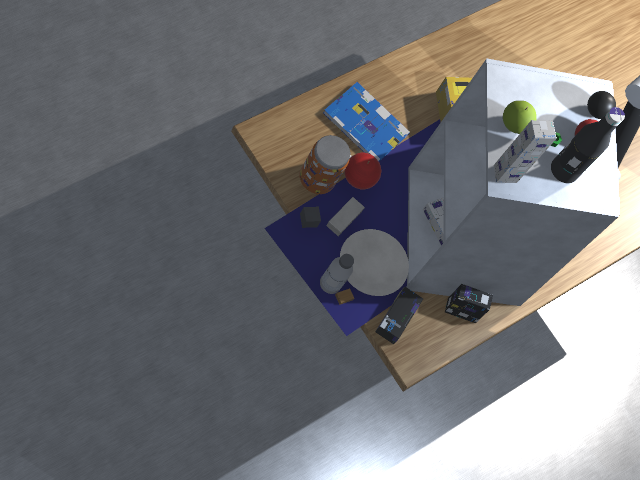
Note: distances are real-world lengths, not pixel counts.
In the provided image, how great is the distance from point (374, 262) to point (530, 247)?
395 millimetres

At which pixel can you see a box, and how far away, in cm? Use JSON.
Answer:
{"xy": [468, 303], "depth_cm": 301.6}

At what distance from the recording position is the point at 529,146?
252.1cm

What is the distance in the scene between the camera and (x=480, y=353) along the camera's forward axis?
392.8 centimetres

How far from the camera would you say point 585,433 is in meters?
3.914

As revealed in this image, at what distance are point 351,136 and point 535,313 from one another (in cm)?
110.2

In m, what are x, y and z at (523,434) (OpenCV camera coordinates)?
(0.572, 0.546, 3.862)

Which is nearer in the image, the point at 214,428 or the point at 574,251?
the point at 574,251

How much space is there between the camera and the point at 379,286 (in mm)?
3060

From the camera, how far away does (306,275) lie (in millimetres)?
3034

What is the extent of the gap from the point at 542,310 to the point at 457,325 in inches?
39.98

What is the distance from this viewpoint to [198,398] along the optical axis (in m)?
3.658

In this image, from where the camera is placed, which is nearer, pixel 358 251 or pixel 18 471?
pixel 358 251

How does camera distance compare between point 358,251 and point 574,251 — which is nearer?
point 574,251

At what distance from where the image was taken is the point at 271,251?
12.746 ft

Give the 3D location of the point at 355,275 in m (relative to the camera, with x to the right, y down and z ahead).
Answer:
(0.079, 0.079, 3.057)

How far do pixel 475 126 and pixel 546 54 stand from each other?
0.553 m

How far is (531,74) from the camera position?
278.2 cm
